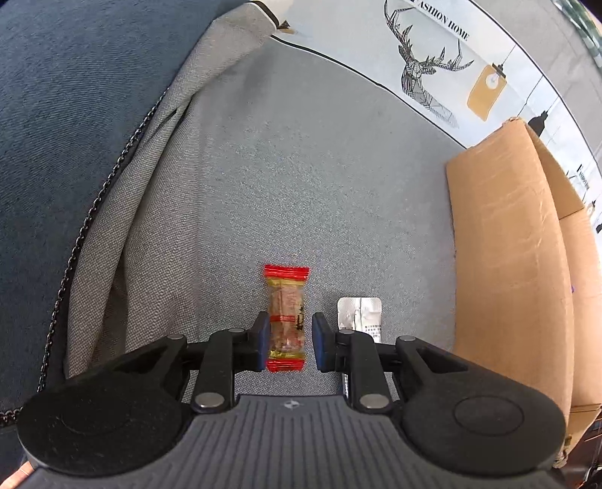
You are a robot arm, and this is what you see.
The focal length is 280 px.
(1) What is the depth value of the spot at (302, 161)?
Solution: 23.2 cm
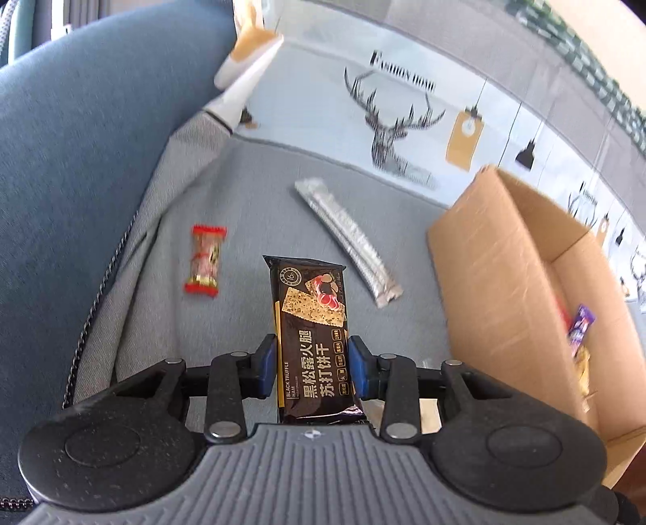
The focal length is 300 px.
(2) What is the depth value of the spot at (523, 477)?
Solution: 3.8 cm
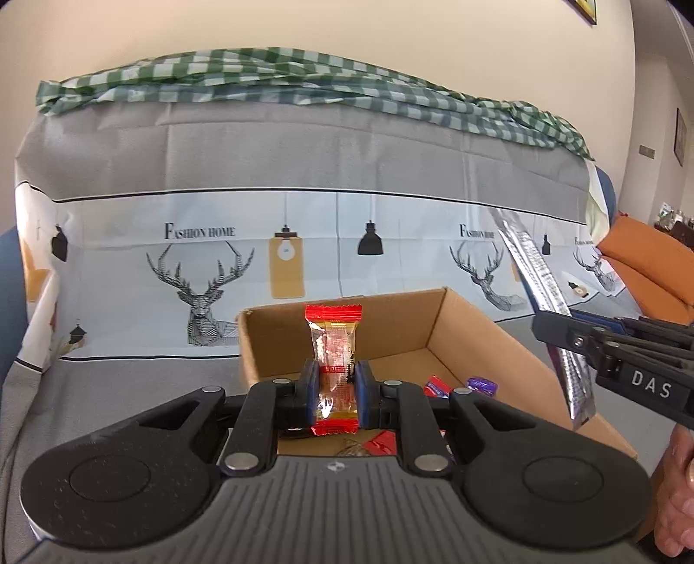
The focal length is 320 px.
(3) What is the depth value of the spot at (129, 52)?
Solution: 45.6 cm
